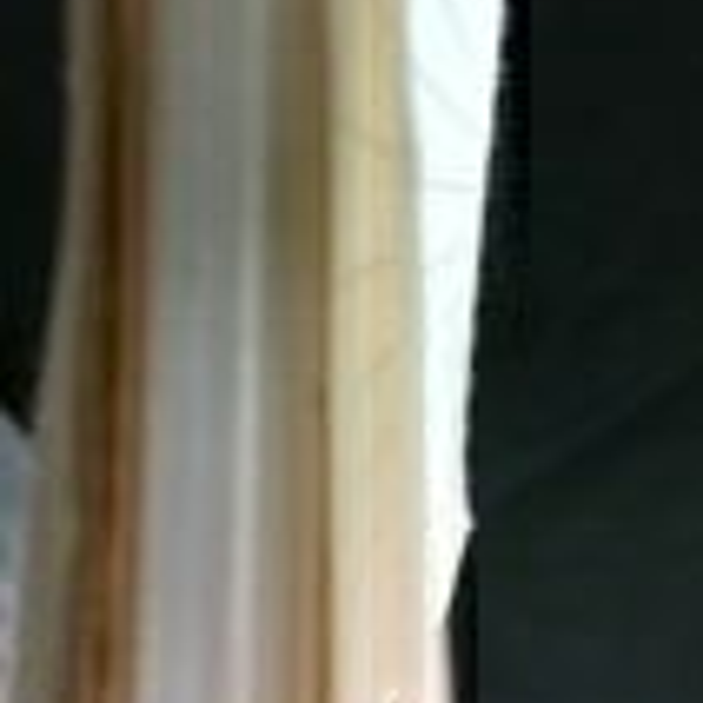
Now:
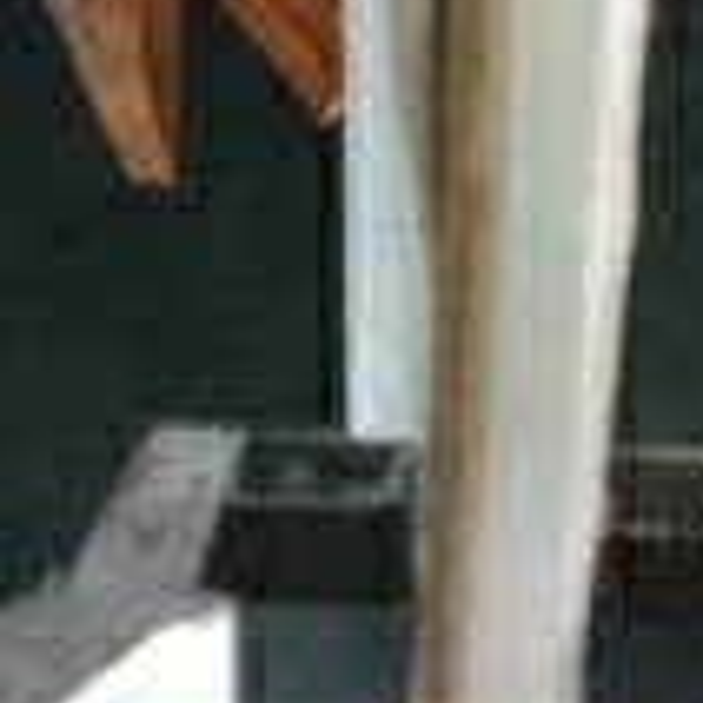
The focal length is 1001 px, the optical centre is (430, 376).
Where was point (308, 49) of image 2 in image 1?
out of view
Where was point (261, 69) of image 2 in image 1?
out of view
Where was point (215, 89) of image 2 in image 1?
out of view
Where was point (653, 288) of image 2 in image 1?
out of view
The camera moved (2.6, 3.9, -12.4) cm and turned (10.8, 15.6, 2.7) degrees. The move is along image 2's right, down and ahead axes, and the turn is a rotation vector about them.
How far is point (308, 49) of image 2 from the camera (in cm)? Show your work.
Match in image 1: out of view, so can't triangulate
Depth by eye ≈ 31.4 cm
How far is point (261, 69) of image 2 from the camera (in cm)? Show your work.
Match in image 1: out of view, so can't triangulate
Depth by eye ≈ 56.5 cm
